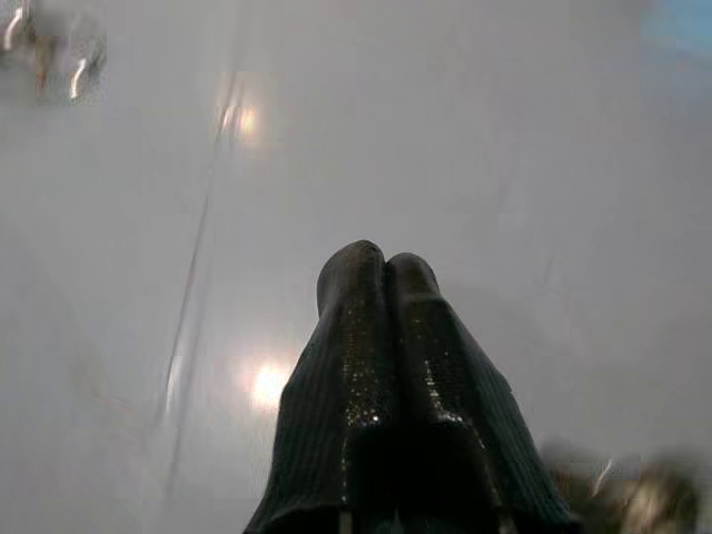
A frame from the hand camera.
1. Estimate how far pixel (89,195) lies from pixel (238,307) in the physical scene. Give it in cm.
I'd say 6.2cm.
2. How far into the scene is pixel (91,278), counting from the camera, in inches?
4.5in or so.
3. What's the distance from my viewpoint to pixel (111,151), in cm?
About 14.8cm from the camera.
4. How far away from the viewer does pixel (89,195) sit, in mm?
About 134mm from the camera.
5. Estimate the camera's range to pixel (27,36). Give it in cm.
Somewhere near 18.4cm.
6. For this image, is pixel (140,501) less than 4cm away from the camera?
no
